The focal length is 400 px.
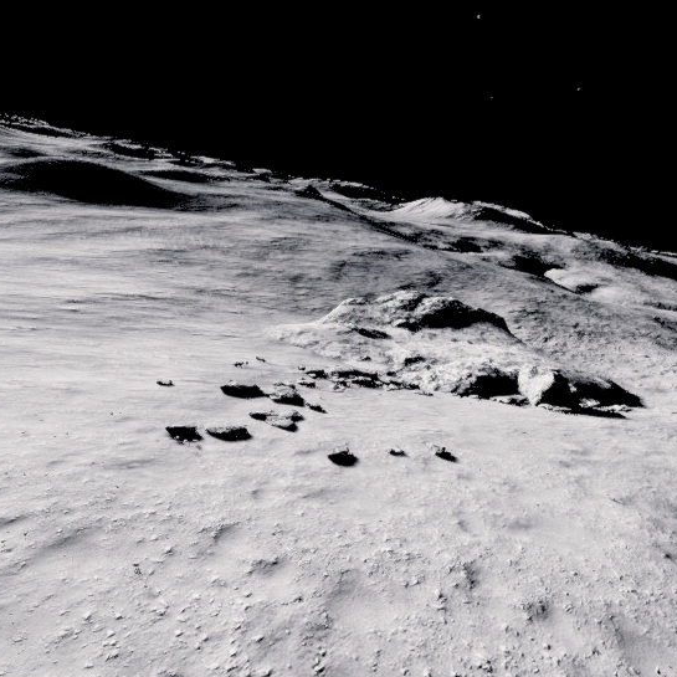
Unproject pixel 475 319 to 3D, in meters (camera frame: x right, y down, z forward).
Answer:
(14.92, -1.98, 43.17)

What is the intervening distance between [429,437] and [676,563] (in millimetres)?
6269

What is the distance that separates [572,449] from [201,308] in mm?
31460

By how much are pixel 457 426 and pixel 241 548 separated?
32.3 ft

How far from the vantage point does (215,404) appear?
13.2m

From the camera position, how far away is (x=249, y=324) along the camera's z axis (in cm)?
3400

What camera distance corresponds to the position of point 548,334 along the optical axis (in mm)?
55661

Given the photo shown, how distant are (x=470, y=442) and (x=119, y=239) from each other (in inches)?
3015

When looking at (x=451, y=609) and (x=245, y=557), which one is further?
(x=245, y=557)

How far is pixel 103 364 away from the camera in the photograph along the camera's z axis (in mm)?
16339

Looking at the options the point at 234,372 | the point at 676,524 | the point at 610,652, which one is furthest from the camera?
the point at 234,372

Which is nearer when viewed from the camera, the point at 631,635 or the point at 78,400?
the point at 631,635

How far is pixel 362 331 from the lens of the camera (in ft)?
110

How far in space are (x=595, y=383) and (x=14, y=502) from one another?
3165cm

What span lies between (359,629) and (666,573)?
6.11 metres

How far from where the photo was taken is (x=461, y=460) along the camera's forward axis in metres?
10.9

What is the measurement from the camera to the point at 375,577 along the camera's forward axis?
236 inches

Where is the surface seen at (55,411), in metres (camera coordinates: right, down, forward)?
(-7.61, 1.99, 10.76)

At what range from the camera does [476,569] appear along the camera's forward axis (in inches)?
255

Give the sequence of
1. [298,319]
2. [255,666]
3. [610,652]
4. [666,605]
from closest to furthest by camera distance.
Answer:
1. [255,666]
2. [610,652]
3. [666,605]
4. [298,319]

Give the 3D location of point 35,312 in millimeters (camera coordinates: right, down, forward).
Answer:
(-18373, -1549, 24454)

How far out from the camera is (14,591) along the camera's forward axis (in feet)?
16.1

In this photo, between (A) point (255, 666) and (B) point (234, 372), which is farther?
(B) point (234, 372)
